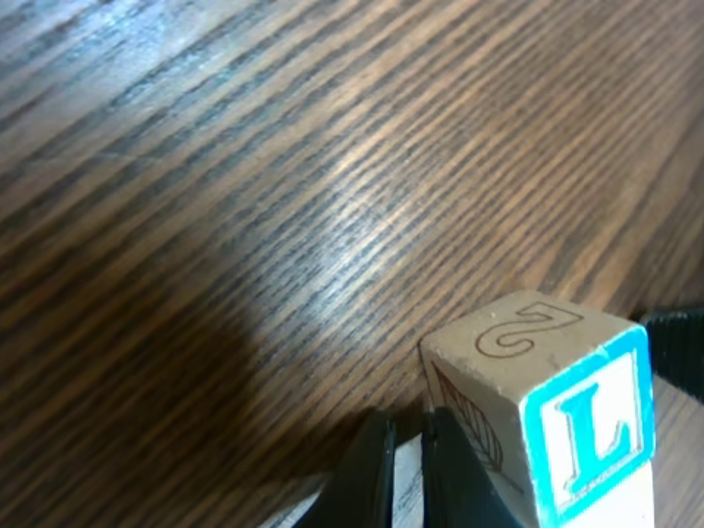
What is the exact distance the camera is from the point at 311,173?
8.2cm

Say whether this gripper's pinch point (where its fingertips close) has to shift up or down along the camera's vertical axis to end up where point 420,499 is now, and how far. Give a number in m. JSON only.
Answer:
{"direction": "down", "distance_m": 0.018}

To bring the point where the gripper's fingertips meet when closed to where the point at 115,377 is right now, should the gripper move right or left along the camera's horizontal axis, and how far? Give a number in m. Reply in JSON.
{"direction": "left", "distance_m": 0.044}

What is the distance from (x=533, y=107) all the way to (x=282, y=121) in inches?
2.12

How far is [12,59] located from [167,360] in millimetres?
46

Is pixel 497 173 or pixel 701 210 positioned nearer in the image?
pixel 497 173

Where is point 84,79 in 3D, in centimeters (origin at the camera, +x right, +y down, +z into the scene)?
(-3.6, -2.5, 6.8)

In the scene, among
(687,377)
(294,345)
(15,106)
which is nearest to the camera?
(15,106)

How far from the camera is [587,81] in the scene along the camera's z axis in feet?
0.34

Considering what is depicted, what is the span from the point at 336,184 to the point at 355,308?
0.92 inches

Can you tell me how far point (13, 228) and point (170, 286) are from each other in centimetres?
2.1

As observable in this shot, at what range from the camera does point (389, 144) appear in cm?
8.7

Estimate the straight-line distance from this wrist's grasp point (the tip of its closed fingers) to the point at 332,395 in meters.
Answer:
0.01

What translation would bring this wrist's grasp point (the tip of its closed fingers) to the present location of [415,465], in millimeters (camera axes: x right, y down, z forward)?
(6, 10, 7)

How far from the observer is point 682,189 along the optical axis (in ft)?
0.40

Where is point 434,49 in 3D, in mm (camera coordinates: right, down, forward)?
(15, -40, 87)

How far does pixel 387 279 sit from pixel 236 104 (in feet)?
0.13

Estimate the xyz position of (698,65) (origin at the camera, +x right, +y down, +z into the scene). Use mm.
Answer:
(91, -53, 116)

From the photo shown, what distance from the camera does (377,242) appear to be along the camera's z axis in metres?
0.09

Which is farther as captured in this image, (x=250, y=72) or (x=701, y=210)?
(x=701, y=210)

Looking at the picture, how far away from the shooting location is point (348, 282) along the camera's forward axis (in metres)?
0.09

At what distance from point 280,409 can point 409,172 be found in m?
0.05

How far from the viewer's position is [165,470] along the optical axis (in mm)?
81

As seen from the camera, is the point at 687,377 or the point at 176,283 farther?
the point at 687,377

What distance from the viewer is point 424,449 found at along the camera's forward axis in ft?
0.29

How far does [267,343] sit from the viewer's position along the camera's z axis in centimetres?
8.4

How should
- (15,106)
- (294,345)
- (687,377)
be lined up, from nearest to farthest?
(15,106) < (294,345) < (687,377)
